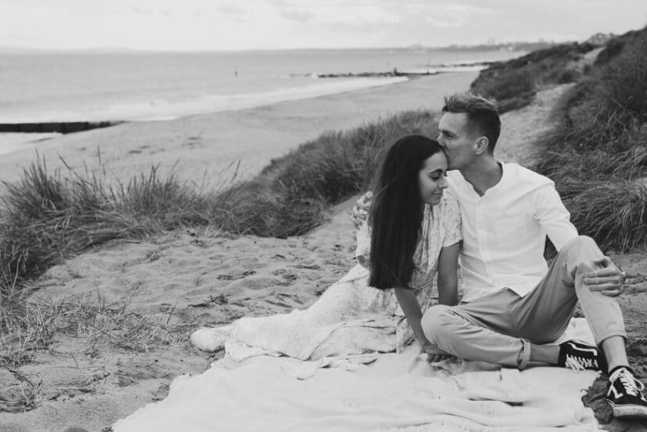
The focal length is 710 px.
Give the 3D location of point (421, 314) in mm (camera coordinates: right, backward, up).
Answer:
(521, -3775, -528)

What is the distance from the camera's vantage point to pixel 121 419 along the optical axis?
3.32 metres

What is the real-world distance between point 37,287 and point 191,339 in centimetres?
218

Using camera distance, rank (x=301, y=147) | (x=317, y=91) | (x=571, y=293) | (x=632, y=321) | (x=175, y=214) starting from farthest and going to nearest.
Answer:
(x=317, y=91), (x=301, y=147), (x=175, y=214), (x=632, y=321), (x=571, y=293)

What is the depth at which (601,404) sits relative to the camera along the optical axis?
3161 mm

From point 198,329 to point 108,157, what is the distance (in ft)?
34.1

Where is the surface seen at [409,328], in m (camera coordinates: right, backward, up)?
(0.49, -4.00, -0.64)

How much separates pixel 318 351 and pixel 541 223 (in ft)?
4.55

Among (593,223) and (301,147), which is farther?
(301,147)

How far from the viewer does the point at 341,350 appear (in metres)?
3.93

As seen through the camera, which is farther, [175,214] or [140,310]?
[175,214]

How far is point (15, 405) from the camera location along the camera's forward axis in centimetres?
341

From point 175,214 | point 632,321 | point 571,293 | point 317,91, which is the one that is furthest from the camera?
point 317,91

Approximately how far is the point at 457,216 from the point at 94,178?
4618 mm

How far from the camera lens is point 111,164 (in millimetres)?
13272

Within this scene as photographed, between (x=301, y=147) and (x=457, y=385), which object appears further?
(x=301, y=147)

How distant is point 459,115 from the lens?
3.69 meters

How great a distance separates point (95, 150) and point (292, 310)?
1138cm

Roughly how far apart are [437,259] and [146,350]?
1802 mm

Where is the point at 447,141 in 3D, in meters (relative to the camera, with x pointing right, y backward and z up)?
(0.66, -3.75, 0.39)

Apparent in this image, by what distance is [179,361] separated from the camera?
4.07 m

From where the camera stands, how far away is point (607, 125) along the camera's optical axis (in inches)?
277

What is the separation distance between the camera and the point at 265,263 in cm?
597
